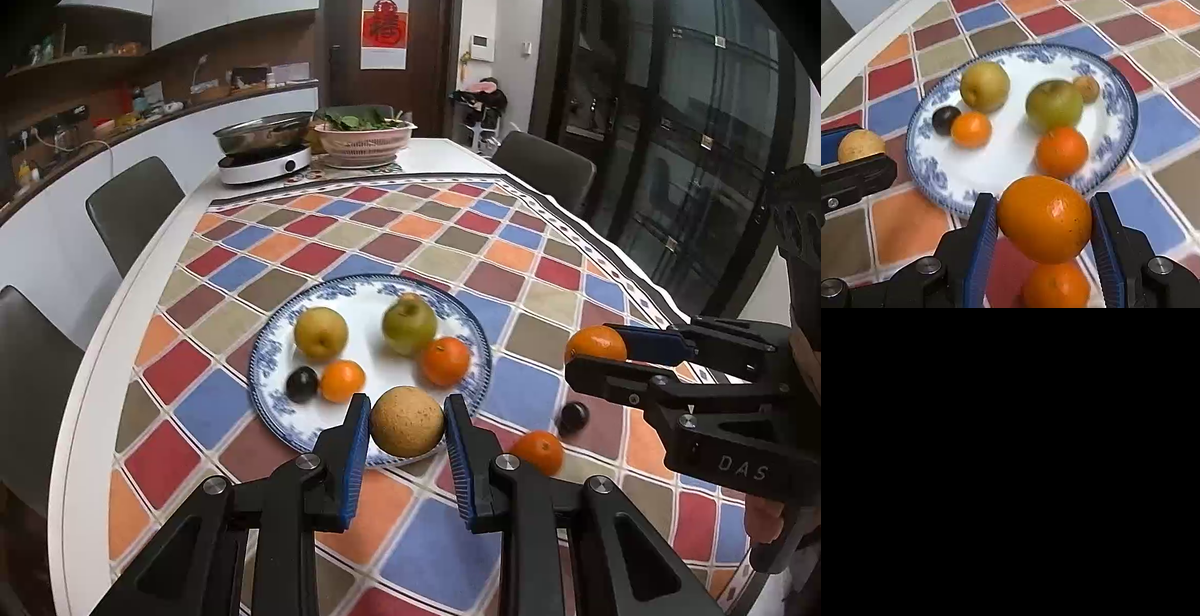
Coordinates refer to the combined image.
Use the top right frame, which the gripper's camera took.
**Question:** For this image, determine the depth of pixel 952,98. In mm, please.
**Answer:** about 348 millimetres

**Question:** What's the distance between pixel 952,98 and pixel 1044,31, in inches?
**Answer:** about 6.2 inches

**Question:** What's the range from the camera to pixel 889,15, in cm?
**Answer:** about 56.0 centimetres

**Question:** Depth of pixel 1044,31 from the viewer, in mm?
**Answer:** about 411 millimetres

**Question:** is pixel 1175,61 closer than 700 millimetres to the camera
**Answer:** yes

